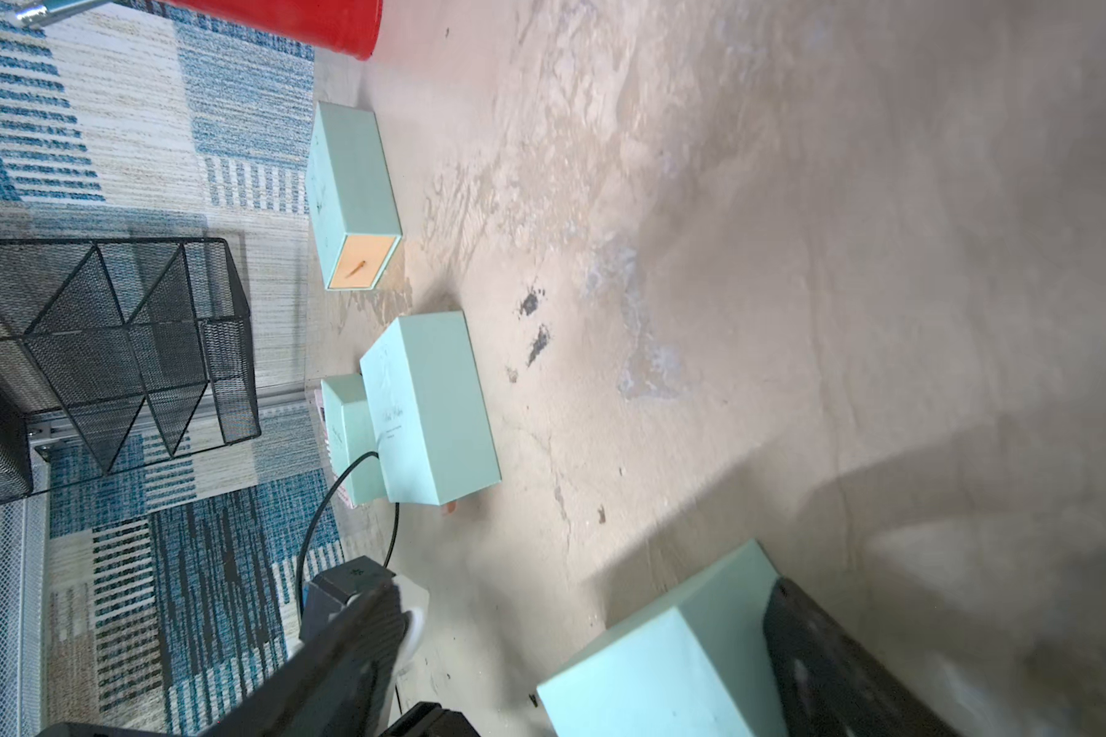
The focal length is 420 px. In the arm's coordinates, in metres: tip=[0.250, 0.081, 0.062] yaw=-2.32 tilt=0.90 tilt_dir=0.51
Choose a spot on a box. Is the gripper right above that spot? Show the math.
Box: pixel (350, 193)
Where the gripper would land: (713, 518)
Offset right in the image ≈ -0.263 m
Offset up in the image ≈ 0.114 m
Image right, in the arm's axes = (cos(yaw), sin(yaw)) = (cos(-2.32), sin(-2.32)) = (-0.681, -0.732)
Image up, in the arm's axes = (-sin(yaw), cos(yaw)) = (0.732, -0.681)
Move = offset right * image right + offset up * image up = -0.263 * (-0.681, -0.732) + 0.114 * (0.732, -0.681) = (0.263, 0.115) m
Goal = tip + move = (0.250, 0.081) + (0.263, 0.115) = (0.513, 0.196) m
Length of the move = sqrt(0.263^2 + 0.115^2) = 0.287 m
Lined up (within 0.02 m)? 0.287 >= 0.02, so no
